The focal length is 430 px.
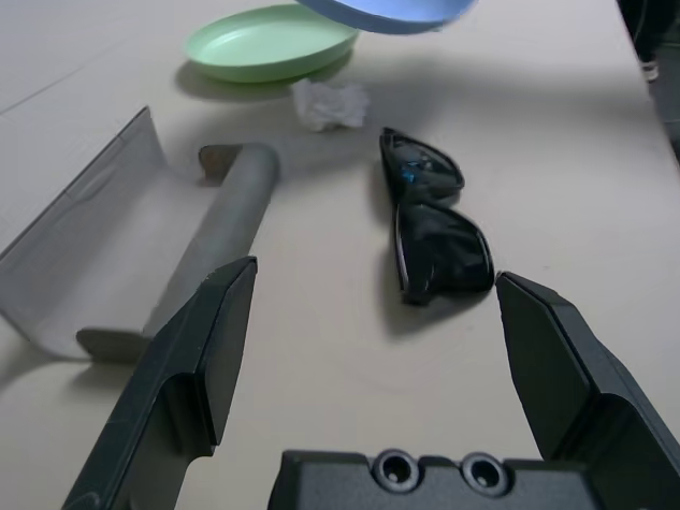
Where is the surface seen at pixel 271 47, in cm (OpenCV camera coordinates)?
(-7.6, -22.9, 46.4)

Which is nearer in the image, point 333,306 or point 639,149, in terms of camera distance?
point 333,306

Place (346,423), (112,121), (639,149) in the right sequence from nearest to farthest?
1. (346,423)
2. (639,149)
3. (112,121)

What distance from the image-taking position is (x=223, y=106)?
0.384 metres

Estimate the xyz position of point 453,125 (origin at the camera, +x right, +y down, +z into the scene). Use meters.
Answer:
(0.089, -0.102, 0.332)

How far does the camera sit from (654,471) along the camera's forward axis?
0.224 feet

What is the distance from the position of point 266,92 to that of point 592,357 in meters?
0.377

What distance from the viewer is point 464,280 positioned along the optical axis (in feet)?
0.683

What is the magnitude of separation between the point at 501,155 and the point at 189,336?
27.1 cm

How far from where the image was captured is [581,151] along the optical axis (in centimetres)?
29.4

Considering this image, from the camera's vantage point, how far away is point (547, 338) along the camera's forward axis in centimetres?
9.5

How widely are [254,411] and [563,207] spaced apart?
0.694 ft

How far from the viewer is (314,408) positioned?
179 mm

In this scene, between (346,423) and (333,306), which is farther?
(333,306)

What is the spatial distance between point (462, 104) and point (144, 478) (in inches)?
14.02

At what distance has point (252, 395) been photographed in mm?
185

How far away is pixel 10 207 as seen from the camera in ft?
0.971

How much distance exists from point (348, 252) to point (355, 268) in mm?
13

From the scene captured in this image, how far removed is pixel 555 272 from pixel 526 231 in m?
0.033

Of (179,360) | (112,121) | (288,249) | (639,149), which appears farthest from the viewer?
(112,121)

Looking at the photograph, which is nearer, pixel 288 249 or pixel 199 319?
pixel 199 319

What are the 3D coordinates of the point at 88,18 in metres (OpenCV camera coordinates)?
(-0.363, -0.341, 0.604)

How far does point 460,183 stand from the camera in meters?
0.267
